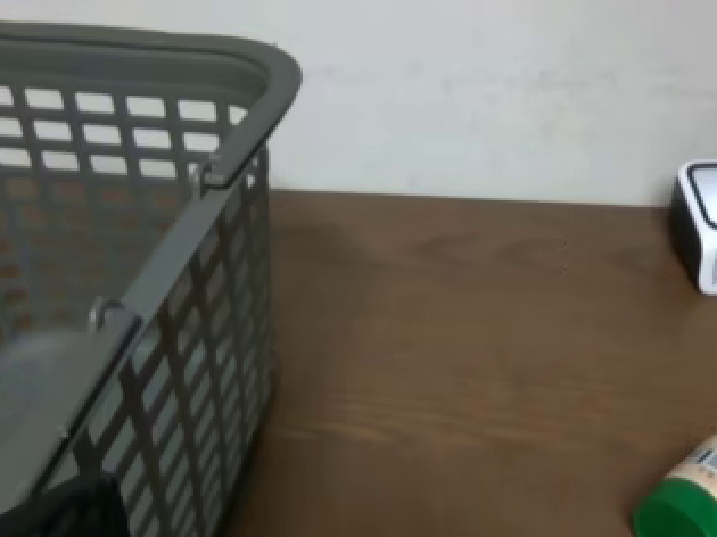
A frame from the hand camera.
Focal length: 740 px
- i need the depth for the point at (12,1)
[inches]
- 30.1 inches.
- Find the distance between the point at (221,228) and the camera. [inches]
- 14.9 inches.
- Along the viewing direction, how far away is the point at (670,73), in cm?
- 70.7 centimeters.
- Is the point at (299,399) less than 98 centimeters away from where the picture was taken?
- Yes.
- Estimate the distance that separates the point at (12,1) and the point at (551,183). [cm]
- 57.4 centimeters.
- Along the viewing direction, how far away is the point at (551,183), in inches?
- 31.7 inches.
